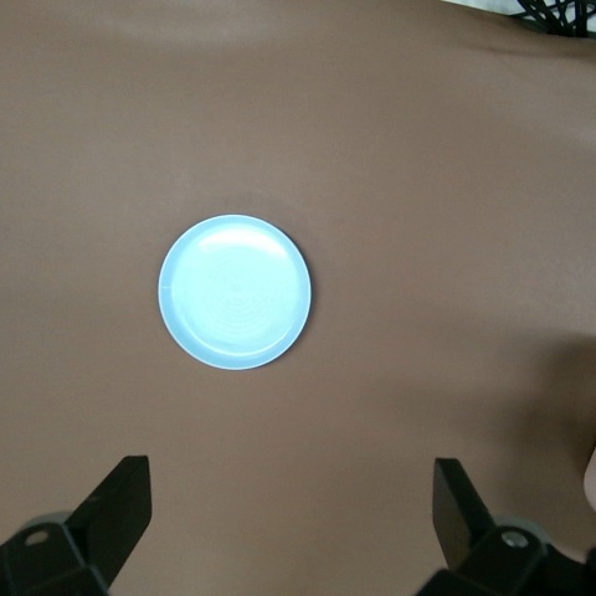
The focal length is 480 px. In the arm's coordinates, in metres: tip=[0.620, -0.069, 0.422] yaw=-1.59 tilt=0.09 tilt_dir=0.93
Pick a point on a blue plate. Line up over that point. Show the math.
Blue plate: at (234, 284)
Going straight down, the gripper lands at: (339, 340)
Offset right in the image ≈ -0.125 m
Offset up in the image ≈ 0.071 m
Image right, in the arm's axes = (cos(yaw), sin(yaw)) = (cos(-1.59), sin(-1.59)) = (-0.019, -1.000)
Image up, in the arm's axes = (-sin(yaw), cos(yaw)) = (1.000, -0.019)
Move = offset right × image right + offset up × image up = -0.125 × (-0.019, -1.000) + 0.071 × (1.000, -0.019) = (0.073, 0.124) m
Target = tip + move = (0.620, -0.069) + (0.073, 0.124) = (0.693, 0.055) m
Distance to move = √(0.073² + 0.124²) = 0.144 m
Lined up already (within 0.02 m)? 0.144 ≥ 0.02, so no
